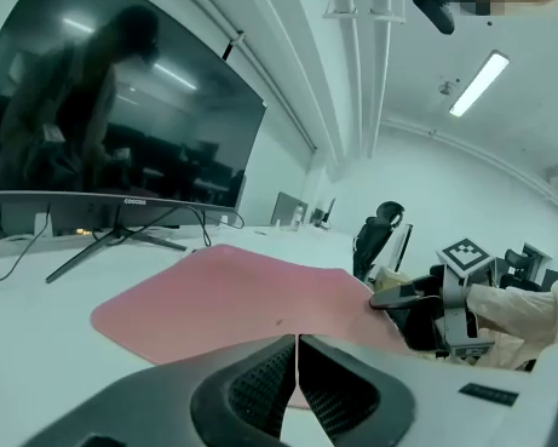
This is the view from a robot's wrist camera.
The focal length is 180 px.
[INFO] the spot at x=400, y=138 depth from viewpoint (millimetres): 2730
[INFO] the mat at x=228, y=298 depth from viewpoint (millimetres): 285
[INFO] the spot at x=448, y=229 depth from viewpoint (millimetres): 2384
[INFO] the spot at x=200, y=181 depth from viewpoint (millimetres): 441
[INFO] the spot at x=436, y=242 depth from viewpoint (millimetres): 2463
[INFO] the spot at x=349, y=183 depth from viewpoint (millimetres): 3063
